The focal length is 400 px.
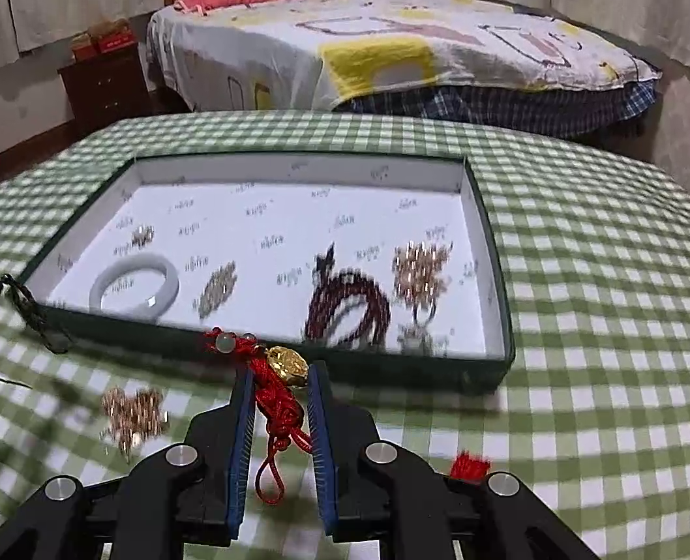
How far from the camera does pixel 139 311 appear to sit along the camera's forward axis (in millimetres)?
241

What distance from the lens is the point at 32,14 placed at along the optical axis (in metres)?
1.313

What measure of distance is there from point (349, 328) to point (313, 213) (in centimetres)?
12.5

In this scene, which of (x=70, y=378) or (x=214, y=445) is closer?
(x=214, y=445)

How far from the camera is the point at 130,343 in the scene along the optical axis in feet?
0.712

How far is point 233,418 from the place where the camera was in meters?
0.088

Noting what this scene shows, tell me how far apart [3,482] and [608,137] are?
5.325ft

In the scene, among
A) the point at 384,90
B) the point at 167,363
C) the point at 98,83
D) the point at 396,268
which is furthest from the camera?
the point at 98,83

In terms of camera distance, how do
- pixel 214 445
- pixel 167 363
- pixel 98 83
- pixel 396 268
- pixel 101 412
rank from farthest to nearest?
pixel 98 83 → pixel 396 268 → pixel 167 363 → pixel 101 412 → pixel 214 445

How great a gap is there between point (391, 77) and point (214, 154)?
379 millimetres

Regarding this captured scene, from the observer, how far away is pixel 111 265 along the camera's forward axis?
28.2 cm

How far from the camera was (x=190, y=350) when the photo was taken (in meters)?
0.209

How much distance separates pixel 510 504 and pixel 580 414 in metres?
0.170

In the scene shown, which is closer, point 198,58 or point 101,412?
point 101,412

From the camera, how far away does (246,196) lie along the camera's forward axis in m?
0.345

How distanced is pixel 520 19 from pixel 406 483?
1.603 metres

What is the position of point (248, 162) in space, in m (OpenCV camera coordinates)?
(-0.087, -0.109, 0.351)

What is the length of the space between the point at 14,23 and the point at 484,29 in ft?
7.577

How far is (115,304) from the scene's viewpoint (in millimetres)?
249

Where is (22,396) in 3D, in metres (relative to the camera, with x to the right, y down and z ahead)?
(-0.206, 0.078, 0.189)

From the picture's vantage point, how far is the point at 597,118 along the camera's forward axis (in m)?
0.977

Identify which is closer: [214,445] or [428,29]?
[214,445]

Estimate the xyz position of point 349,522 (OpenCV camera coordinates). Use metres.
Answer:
(0.002, 0.043, 0.062)
